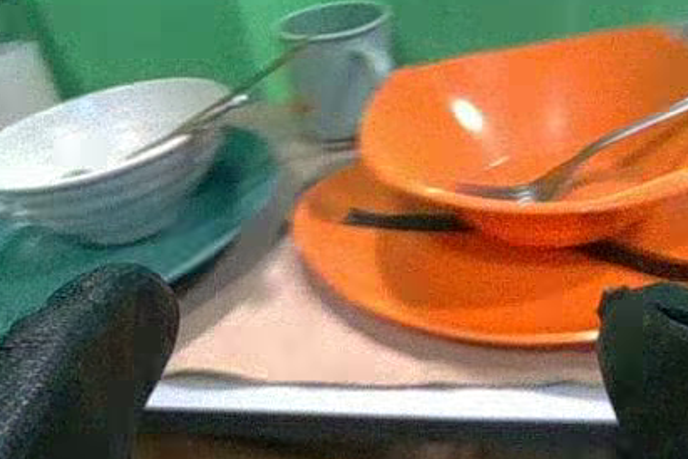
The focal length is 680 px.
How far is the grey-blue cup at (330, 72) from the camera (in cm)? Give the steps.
Physical size ≈ 7.3 cm
Edge pixels: (287, 81), (394, 61)
Apparent size = √((394 − 287)² + (81 − 61)²) = 109 px
Depth = focal length × physical size / apparent size = 680 × 7.3 / 109 = 45.5 cm
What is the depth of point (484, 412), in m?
0.252
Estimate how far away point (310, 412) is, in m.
0.271
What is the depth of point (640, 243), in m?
0.299
